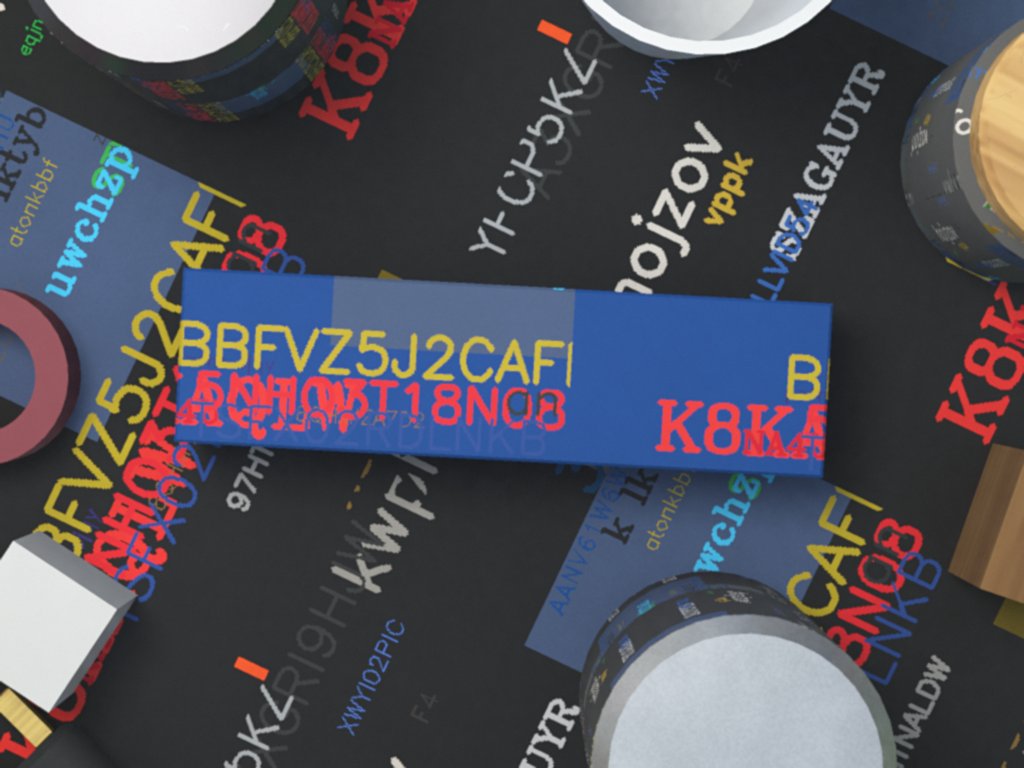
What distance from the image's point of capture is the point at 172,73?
53.9 cm

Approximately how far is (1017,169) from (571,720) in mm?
211

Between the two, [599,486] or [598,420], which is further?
[599,486]

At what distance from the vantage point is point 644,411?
23.96 inches

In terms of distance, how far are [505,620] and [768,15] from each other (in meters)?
0.19

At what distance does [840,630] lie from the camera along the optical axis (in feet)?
2.13

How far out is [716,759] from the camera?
0.54 metres

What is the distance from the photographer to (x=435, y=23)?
646 mm

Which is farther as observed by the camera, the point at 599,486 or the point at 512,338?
the point at 599,486

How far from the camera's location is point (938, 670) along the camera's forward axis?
64.9 centimetres

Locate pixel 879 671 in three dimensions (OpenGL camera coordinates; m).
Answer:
(0.106, -0.083, -0.649)

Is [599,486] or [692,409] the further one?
[599,486]

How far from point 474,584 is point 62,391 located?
0.424 feet

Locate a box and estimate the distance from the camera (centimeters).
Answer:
(503,372), 60.8 centimeters

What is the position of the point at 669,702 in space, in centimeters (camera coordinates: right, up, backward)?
(3.8, -7.6, -53.9)

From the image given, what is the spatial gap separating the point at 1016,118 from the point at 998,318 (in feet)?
0.38

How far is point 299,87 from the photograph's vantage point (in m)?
0.63

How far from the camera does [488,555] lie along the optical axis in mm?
649
